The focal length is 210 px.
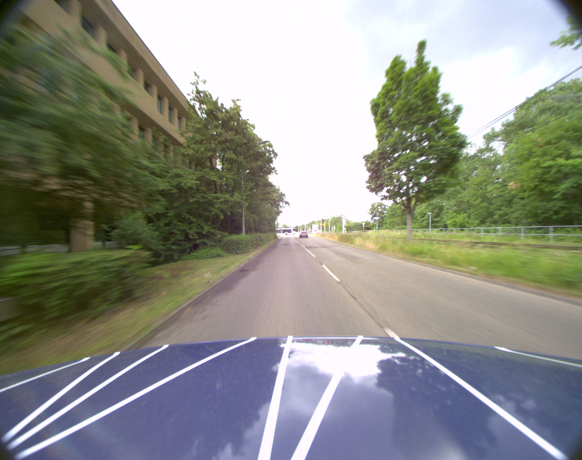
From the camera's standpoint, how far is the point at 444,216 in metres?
35.0

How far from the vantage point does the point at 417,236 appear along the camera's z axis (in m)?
29.9

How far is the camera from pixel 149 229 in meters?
12.9

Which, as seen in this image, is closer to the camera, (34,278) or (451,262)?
(34,278)

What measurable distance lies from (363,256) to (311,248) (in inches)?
310

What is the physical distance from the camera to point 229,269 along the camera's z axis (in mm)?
9021

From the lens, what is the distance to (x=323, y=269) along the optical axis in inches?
347

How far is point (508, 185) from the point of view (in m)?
23.8

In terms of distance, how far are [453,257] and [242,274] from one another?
828cm

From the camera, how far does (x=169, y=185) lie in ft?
38.8

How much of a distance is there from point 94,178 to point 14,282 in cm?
228

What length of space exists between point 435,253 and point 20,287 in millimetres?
12210

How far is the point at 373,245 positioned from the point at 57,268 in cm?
1571

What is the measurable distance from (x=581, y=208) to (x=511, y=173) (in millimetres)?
6211

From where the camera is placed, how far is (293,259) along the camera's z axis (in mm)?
12115

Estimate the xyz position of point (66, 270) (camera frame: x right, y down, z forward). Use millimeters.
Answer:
(-3489, 627, 3198)

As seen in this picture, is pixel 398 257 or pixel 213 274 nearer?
pixel 213 274

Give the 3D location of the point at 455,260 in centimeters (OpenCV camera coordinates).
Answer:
(580, 108, 731)

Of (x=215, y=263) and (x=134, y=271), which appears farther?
(x=215, y=263)

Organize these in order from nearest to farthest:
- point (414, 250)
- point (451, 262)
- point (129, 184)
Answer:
point (129, 184)
point (451, 262)
point (414, 250)

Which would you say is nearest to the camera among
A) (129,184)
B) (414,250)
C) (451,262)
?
(129,184)

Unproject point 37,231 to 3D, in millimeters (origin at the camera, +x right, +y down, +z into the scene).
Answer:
(-6543, 52, 5342)

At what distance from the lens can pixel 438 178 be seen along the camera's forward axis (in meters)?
10.7
